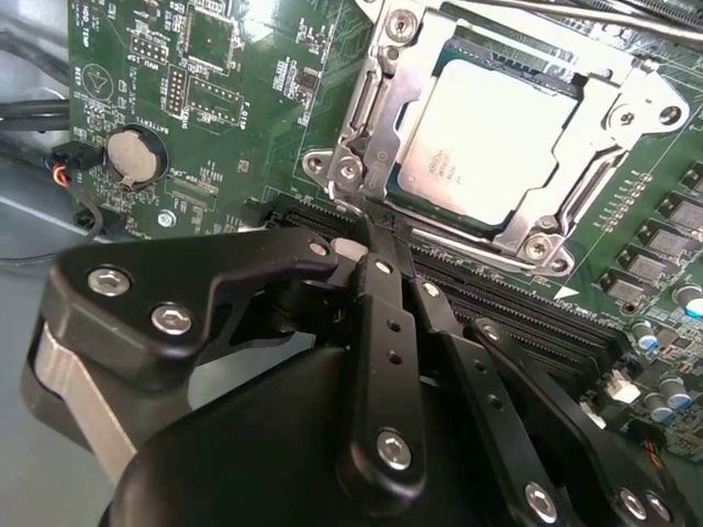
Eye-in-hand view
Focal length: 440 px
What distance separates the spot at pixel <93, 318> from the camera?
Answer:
0.064 m
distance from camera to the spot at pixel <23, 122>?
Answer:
0.179 m
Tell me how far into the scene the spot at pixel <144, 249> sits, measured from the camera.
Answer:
0.080 m
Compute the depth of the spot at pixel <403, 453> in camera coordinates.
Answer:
0.062 m
